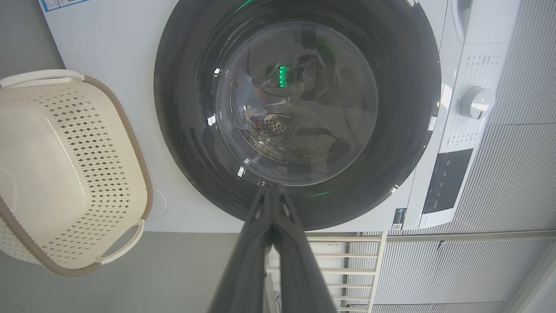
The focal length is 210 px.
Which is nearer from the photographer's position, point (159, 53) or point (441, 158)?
point (159, 53)

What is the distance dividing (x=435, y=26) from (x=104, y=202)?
735 millimetres

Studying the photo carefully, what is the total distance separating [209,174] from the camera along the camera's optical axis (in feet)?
1.43

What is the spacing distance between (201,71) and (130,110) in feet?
0.64

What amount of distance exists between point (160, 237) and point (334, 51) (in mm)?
739

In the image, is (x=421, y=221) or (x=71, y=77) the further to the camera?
(x=421, y=221)

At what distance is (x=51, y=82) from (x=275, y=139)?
0.37m

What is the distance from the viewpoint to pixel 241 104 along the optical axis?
0.42m

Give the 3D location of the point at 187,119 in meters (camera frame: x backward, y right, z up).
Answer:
(-0.389, -0.171, 0.089)

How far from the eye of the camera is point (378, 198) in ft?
1.38

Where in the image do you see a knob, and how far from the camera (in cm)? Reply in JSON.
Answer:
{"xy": [475, 101], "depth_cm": 37.4}

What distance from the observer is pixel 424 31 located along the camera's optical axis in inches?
12.24

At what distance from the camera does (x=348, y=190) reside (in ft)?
1.43

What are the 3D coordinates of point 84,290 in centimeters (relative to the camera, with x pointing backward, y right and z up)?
(-44.3, -43.5, -27.2)

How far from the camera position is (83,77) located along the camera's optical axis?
326 mm

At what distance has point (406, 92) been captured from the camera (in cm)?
34.1

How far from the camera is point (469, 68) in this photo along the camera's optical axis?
36.6 cm
